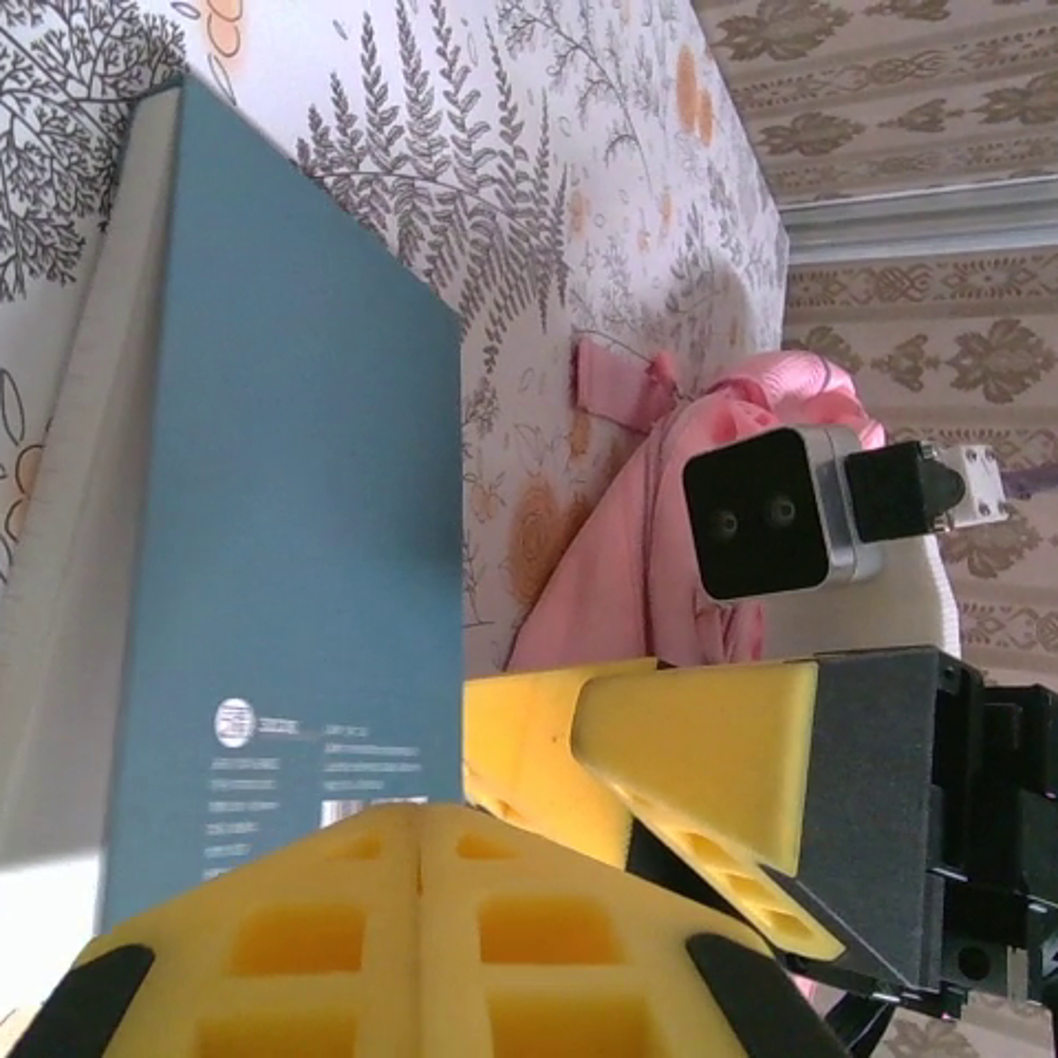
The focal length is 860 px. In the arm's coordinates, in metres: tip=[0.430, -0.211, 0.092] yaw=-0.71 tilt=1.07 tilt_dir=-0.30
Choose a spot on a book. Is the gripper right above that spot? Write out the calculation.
Book: pixel (225, 666)
Where the gripper would land: (148, 773)
Offset right in the picture ≈ 0.016 m
Offset up in the picture ≈ 0.012 m
Picture right, in the arm's axes = (cos(yaw), sin(yaw)) = (cos(-0.71), sin(-0.71)) = (0.758, -0.652)
Picture up, in the arm's axes = (-sin(yaw), cos(yaw)) = (0.652, 0.758)
Move = offset right × picture right + offset up × picture up = 0.016 × (0.758, -0.652) + 0.012 × (0.652, 0.758) = (0.020, -0.001) m
Target = tip + move = (0.430, -0.211) + (0.020, -0.001) = (0.450, -0.212) m
Distance to move = √(0.020² + (-0.001)²) = 0.02002 m
Lined up (within 0.02 m)? 0.02002 ≥ 0.02, so no
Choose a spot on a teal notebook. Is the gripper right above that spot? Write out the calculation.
Teal notebook: pixel (294, 666)
Where the gripper would land: (148, 773)
Offset right in the picture ≈ 0.033 m
Offset up in the picture ≈ 0.008 m
Picture right, in the arm's axes = (cos(yaw), sin(yaw)) = (cos(-0.71), sin(-0.71)) = (0.758, -0.652)
Picture up, in the arm's axes = (-sin(yaw), cos(yaw)) = (0.652, 0.758)
Move = offset right × picture right + offset up × picture up = 0.033 × (0.758, -0.652) + 0.008 × (0.652, 0.758) = (0.030, -0.015) m
Target = tip + move = (0.430, -0.211) + (0.030, -0.015) = (0.460, -0.226) m
Distance to move = √(0.030² + (-0.015)²) = 0.034 m
Lined up (within 0.02 m)? 0.034 ≥ 0.02, so no
